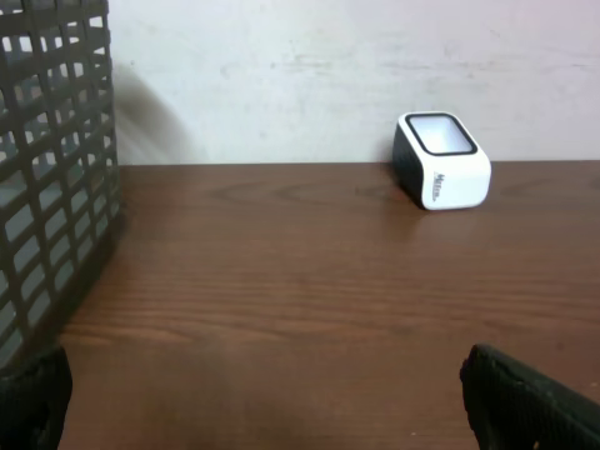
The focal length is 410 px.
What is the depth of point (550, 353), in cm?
31.1
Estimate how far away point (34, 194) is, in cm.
25.3
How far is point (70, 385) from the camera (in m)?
0.100
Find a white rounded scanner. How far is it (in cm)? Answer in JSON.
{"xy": [441, 163], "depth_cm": 46.7}
